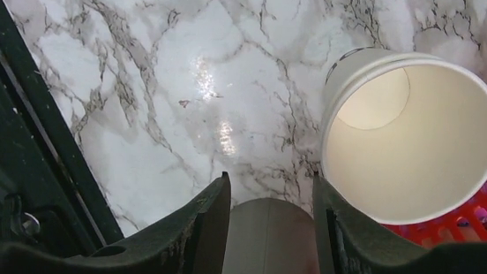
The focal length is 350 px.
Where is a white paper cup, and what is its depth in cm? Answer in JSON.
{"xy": [389, 134], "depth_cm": 27.4}
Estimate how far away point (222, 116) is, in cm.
29.9
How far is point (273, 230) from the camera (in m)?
0.291
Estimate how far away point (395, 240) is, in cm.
8.1
